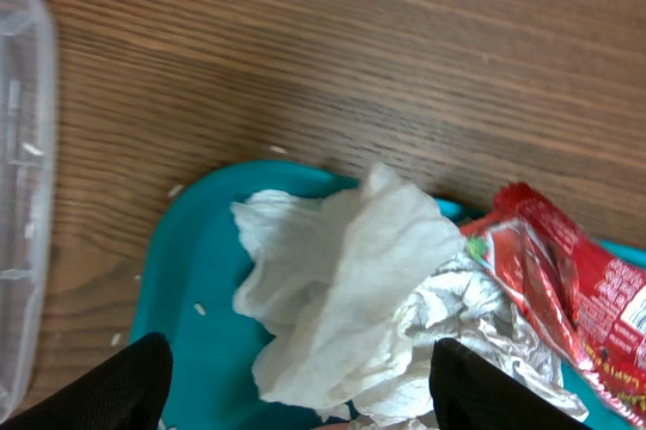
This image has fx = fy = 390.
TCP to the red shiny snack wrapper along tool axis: 2 in
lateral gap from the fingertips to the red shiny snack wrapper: 5 in to the right
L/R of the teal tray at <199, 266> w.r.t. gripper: Left
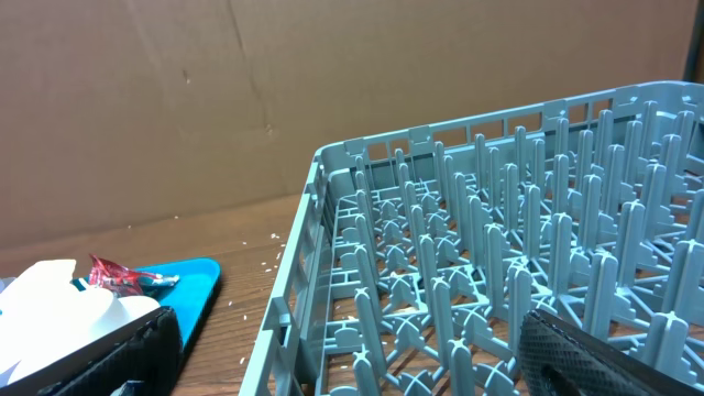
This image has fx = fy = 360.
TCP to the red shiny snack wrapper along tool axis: 11 in
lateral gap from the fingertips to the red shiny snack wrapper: 11 in to the left
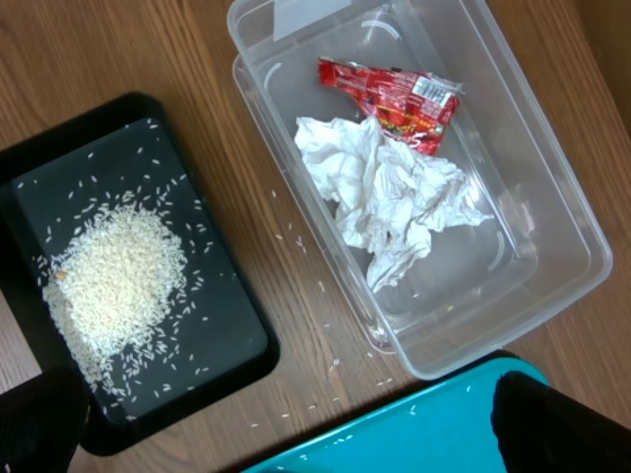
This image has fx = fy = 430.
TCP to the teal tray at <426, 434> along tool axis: 9 in
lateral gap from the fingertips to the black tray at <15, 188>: 10 in to the left
